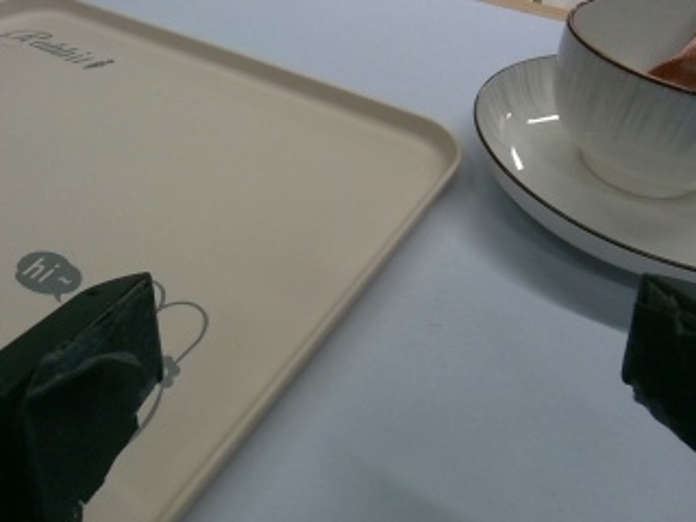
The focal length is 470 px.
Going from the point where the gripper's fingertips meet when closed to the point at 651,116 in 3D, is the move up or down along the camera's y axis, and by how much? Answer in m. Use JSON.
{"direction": "up", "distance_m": 0.062}

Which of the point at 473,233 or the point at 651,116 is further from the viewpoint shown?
the point at 473,233

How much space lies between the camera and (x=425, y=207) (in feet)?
0.710

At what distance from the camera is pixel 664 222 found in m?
0.219

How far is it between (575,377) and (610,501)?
0.041 meters

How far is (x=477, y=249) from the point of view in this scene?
0.212m

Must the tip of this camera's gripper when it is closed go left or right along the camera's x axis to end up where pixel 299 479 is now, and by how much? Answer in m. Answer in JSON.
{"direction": "left", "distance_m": 0.024}

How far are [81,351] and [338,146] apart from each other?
0.211 meters

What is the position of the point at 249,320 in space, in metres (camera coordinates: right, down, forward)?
(-0.037, 0.023, 0.179)

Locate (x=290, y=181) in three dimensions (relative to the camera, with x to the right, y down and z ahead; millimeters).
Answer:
(-29, -40, 238)

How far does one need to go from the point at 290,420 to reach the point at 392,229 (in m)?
0.098

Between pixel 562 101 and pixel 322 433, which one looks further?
pixel 562 101

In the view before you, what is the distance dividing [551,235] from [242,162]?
15.8cm

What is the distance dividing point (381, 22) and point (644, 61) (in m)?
0.213

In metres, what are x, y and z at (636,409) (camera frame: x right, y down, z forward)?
(0.099, 0.051, 0.162)

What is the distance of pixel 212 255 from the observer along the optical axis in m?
0.202

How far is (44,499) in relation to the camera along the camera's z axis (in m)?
0.058

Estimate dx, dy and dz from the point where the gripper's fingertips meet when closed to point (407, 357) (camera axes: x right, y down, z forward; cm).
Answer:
(1.3, 2.9, 6.1)

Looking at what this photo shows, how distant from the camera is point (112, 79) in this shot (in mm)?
305

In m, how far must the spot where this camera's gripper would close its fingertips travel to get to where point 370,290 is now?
0.082

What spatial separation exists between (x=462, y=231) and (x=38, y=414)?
0.189 m

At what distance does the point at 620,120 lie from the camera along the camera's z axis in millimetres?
188

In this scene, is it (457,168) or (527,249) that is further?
(457,168)

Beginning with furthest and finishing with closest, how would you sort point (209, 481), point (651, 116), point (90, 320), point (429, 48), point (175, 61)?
1. point (429, 48)
2. point (175, 61)
3. point (651, 116)
4. point (209, 481)
5. point (90, 320)

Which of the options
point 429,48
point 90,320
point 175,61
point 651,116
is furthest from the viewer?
point 429,48

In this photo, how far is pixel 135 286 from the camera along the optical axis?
0.079 meters

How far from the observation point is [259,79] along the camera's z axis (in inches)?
11.99
